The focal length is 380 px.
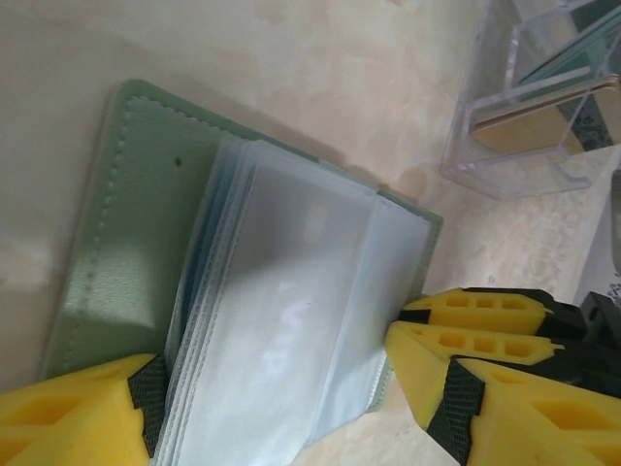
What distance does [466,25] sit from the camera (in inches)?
6.60

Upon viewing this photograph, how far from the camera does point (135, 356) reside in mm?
88

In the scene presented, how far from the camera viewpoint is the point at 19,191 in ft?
0.238

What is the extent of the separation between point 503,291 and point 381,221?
79mm

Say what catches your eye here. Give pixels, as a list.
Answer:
- clear acrylic stand (505,146)

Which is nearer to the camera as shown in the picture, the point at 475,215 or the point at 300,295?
the point at 300,295

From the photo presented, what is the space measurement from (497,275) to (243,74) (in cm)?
26.6

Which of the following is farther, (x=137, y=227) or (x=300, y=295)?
(x=300, y=295)

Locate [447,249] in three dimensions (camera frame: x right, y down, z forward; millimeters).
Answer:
(82, 7, 216)

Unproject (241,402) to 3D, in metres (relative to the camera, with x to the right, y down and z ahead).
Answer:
(-0.018, 0.047, 0.108)

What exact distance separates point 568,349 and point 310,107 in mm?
123

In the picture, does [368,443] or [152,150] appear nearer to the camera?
[152,150]

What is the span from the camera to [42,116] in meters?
0.072

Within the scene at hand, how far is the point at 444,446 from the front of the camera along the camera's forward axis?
0.470 feet

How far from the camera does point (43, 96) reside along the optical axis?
7.1 centimetres

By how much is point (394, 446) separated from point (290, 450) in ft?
0.436

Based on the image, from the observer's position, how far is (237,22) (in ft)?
0.308

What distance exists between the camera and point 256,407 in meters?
0.114
